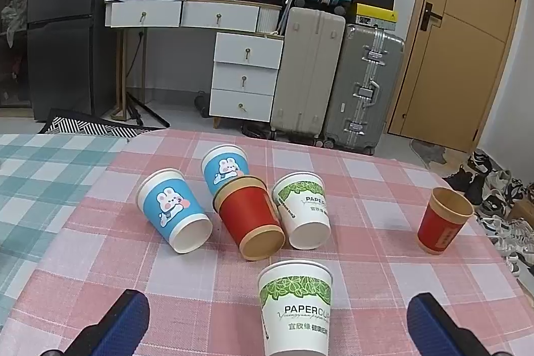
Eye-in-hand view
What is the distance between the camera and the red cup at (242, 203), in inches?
I'd estimate 14.4 in.
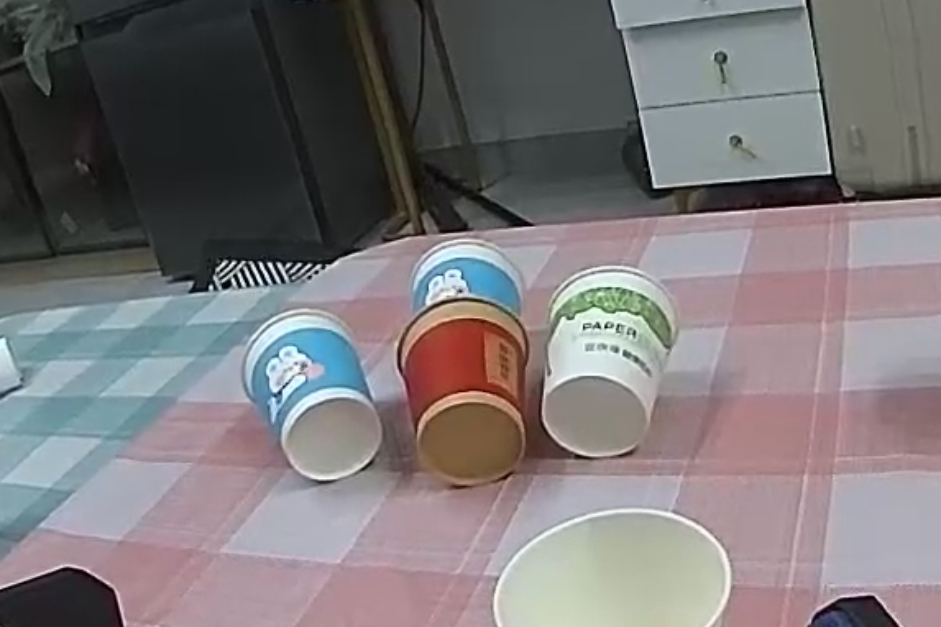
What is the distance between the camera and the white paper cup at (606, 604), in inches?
I'd estimate 12.7 in.
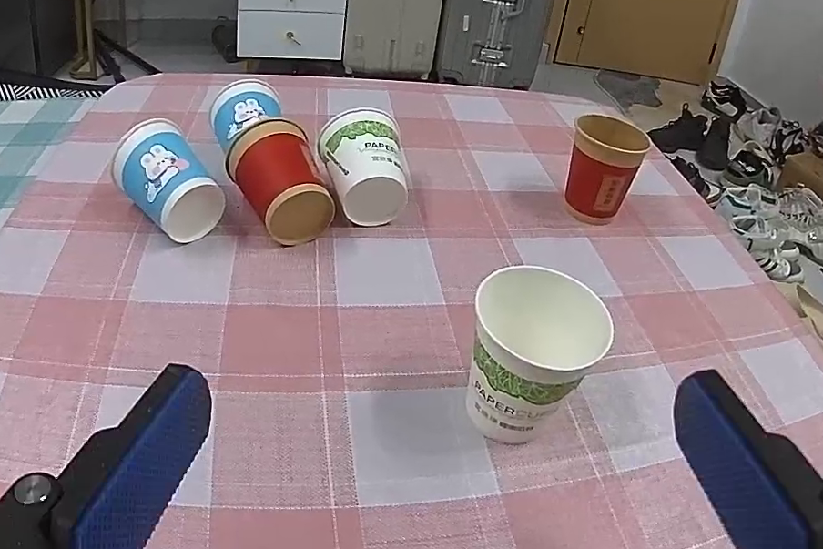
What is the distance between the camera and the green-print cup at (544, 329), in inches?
I'd estimate 12.4 in.
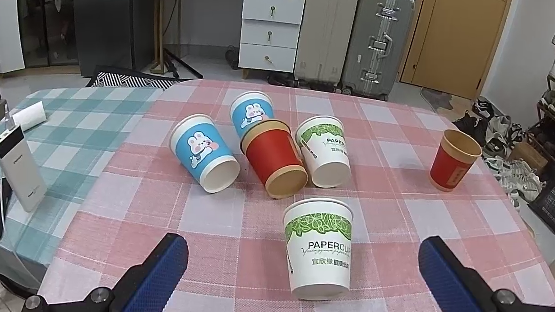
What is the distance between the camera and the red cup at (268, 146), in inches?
I'd estimate 13.6 in.
